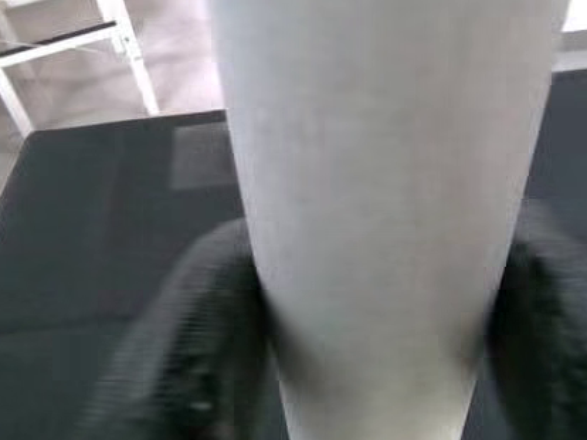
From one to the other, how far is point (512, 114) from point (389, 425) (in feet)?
0.16

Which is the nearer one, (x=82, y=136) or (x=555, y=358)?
(x=555, y=358)

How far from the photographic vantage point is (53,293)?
29.6cm

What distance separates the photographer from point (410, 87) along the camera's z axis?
50mm

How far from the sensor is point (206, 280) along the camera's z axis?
0.08 m

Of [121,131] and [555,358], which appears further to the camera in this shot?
[121,131]

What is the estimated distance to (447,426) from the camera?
91 mm

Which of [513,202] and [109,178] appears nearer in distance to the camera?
[513,202]

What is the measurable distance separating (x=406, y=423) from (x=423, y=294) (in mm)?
28

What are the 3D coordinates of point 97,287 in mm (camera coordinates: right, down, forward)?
(-98, 33, 296)

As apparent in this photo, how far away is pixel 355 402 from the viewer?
81mm

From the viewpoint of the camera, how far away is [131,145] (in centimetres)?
37.0

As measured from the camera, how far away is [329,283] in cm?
6.6

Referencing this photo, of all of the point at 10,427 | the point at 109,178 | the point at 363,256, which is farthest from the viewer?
the point at 109,178

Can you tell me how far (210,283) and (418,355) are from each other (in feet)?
0.09

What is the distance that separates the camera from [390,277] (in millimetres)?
63

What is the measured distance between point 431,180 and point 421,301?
0.02 metres

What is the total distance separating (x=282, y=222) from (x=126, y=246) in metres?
0.26

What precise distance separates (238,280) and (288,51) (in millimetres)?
35

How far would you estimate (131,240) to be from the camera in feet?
1.03

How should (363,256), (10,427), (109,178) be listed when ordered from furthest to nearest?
(109,178) > (10,427) > (363,256)

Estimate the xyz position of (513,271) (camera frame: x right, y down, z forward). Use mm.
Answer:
(29, 7, 75)

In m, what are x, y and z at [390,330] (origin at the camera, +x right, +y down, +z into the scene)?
(0.012, 0.013, 0.070)
